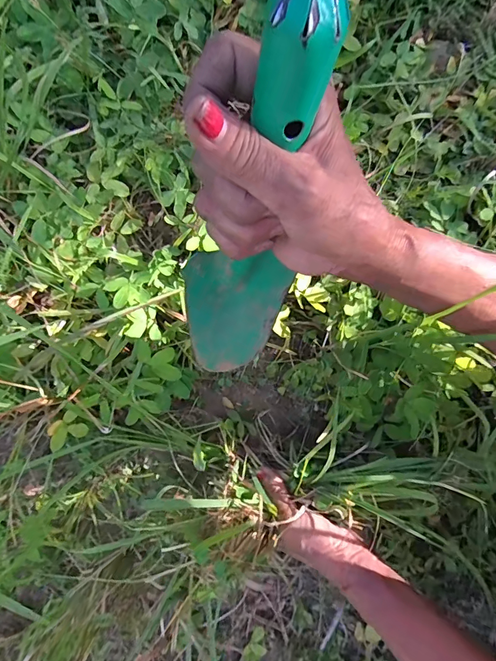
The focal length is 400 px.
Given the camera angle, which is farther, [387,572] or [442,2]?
[442,2]

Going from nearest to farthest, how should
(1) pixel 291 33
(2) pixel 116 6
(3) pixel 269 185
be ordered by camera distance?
1. (1) pixel 291 33
2. (3) pixel 269 185
3. (2) pixel 116 6

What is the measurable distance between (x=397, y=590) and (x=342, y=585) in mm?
42

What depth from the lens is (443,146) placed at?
38.8 centimetres

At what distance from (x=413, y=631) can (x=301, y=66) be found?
363 millimetres

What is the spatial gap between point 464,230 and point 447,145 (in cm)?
8.9

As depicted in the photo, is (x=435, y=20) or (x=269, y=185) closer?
(x=269, y=185)

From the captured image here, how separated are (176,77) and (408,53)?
230 millimetres

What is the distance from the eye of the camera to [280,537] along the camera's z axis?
334 mm

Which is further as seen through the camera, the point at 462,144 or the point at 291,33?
the point at 462,144

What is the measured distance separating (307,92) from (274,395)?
1.049 ft

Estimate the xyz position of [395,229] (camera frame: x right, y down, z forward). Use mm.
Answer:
(70, -48, 189)

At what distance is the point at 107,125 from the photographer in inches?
14.77

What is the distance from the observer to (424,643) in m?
0.290

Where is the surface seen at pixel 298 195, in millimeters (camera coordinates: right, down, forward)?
(19, -52, 151)

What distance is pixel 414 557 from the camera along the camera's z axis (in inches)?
18.31

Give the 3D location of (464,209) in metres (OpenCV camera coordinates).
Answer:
(0.210, -0.118, 0.386)

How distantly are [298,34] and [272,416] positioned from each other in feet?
1.166

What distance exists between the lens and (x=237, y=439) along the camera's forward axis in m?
0.396

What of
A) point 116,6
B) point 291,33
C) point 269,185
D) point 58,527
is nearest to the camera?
point 291,33

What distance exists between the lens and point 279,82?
13.4 cm

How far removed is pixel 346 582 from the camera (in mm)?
323

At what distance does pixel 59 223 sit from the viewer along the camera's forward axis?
0.350 metres
